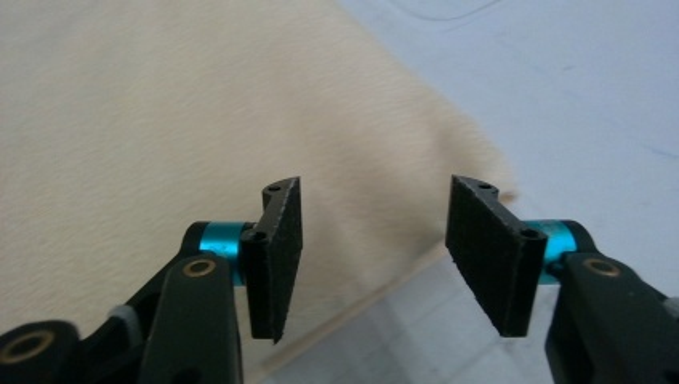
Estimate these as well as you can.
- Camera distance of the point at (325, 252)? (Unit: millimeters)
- 134 millimeters
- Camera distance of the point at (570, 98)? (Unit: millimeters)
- 165 millimeters
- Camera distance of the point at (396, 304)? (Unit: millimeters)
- 124 millimeters
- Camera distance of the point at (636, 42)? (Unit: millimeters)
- 180 millimeters
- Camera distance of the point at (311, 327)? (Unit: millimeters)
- 122 millimeters
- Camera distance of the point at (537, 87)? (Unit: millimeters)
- 169 millimeters
